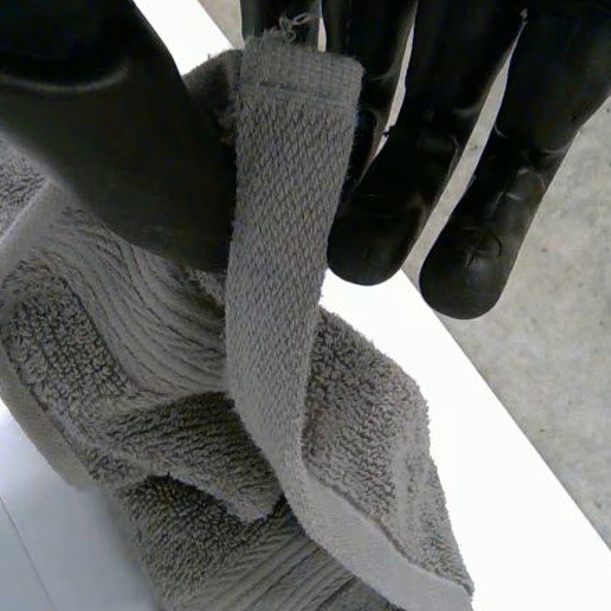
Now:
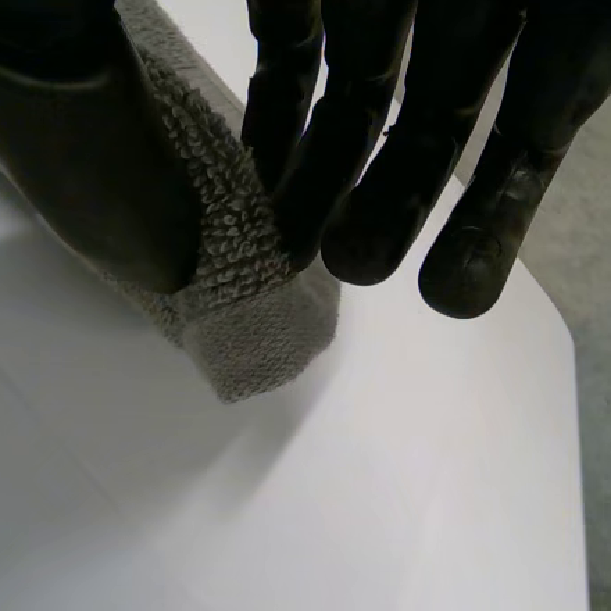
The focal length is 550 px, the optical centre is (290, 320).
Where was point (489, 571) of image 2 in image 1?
out of view
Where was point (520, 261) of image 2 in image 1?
out of view
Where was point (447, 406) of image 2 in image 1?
out of view
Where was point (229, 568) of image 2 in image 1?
out of view
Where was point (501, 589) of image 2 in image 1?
out of view
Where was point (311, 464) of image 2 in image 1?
out of view
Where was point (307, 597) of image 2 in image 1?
out of view
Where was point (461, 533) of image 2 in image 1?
out of view
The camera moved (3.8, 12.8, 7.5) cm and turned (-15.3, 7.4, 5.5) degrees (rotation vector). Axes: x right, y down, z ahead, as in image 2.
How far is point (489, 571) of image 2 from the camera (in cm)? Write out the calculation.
Match in image 1: out of view, so can't triangulate
Depth by eye ≈ 27.0 cm
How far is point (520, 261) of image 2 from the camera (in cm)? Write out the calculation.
Match in image 1: out of view, so can't triangulate
Depth by eye ≈ 59.5 cm
